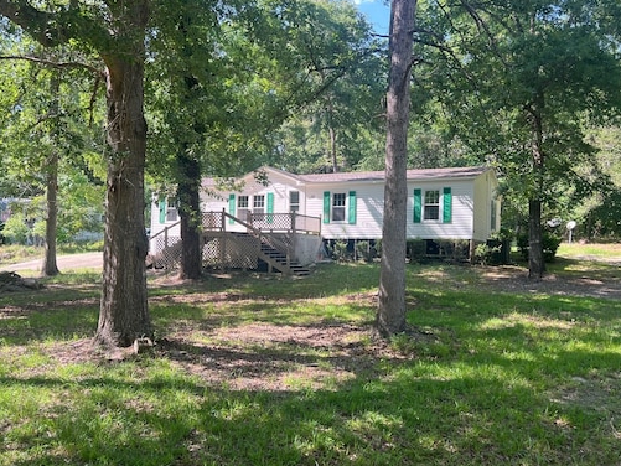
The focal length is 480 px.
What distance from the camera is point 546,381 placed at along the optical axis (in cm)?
479

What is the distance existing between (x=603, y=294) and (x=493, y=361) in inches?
277

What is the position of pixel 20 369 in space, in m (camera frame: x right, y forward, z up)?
(-3.05, 5.03, -1.44)

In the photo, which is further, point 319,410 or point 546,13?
point 546,13

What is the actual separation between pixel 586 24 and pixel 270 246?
10976 mm

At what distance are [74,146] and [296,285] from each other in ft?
23.4

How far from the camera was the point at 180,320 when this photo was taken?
26.3 ft

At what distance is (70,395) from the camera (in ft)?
13.9

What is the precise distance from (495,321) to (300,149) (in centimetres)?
3067

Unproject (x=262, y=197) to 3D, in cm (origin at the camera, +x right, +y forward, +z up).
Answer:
(-218, 2186, 158)

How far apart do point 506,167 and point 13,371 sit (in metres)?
7.44

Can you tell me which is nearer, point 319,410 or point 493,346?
point 319,410

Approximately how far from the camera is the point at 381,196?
1984 cm

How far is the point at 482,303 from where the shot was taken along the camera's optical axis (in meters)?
9.38

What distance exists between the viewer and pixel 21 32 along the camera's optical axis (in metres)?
7.02

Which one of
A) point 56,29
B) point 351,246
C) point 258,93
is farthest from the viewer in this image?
point 351,246

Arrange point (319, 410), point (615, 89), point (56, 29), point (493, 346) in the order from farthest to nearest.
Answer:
point (615, 89)
point (493, 346)
point (56, 29)
point (319, 410)

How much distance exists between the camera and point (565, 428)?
3.73 meters

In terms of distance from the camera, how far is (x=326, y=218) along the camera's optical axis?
2078cm

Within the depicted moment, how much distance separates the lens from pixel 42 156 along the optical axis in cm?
774

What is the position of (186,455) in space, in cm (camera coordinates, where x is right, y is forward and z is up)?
(-83, 317, -149)

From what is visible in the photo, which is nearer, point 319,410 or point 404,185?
point 319,410

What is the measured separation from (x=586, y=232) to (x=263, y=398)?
109 ft
